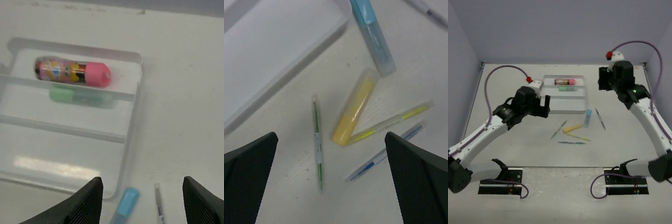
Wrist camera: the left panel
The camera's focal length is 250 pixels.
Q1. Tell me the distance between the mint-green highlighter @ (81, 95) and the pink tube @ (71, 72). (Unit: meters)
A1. ~0.044 meters

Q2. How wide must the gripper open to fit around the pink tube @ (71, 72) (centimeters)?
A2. ~4.0 centimeters

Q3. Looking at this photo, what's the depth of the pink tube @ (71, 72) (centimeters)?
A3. ~44.3 centimeters

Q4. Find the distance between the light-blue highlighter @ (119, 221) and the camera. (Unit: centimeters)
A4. ~41.1 centimeters

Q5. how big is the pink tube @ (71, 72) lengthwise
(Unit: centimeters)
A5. ~13.5 centimeters

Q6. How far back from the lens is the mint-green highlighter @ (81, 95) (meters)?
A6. ~0.454 meters

